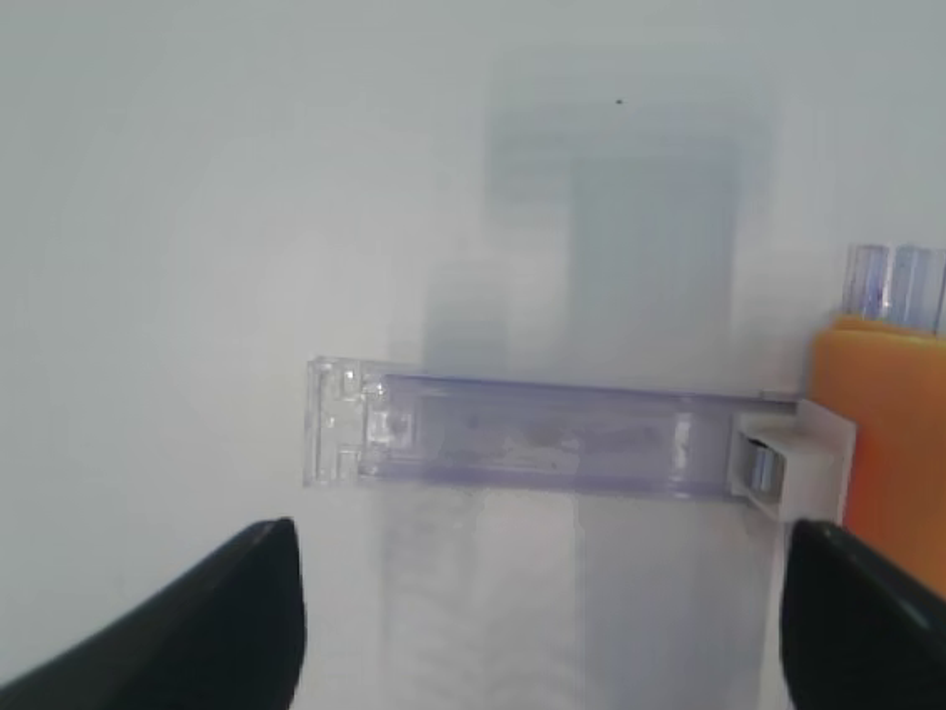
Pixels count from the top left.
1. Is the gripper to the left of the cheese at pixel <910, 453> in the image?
yes
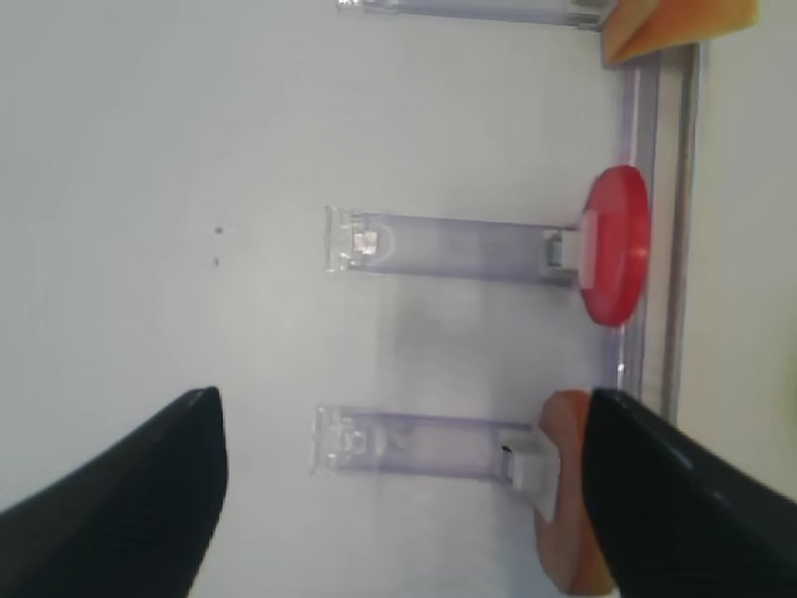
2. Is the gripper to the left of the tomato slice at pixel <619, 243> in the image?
yes
